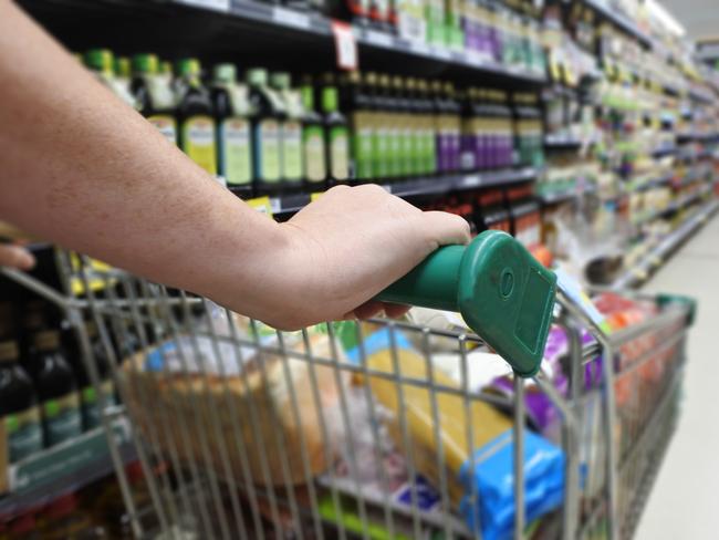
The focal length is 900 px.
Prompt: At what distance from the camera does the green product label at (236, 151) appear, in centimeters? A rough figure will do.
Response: 150

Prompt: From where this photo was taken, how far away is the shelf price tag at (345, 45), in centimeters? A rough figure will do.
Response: 168

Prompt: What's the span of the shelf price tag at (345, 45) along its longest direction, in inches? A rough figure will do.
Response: 4

